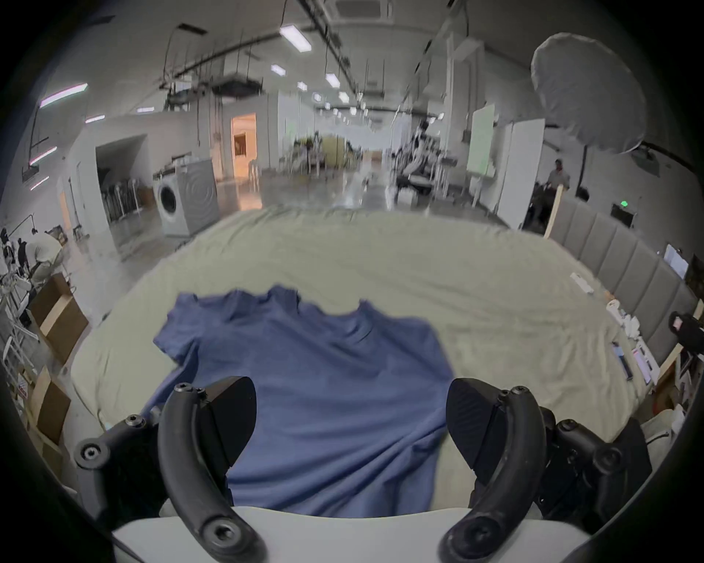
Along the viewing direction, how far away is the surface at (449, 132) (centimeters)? About 422.6 cm.
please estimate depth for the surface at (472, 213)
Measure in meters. About 3.047 m.
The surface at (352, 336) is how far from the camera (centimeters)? About 34.8 cm.
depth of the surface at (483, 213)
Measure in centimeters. About 320.8 cm.
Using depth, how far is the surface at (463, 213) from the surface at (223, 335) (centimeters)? About 357.1 cm.
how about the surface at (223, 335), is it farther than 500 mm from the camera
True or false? False.
